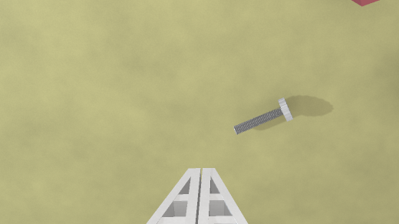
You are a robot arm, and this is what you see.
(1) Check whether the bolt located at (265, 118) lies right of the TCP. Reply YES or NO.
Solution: YES
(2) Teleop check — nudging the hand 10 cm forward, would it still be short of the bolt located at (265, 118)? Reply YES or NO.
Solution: YES
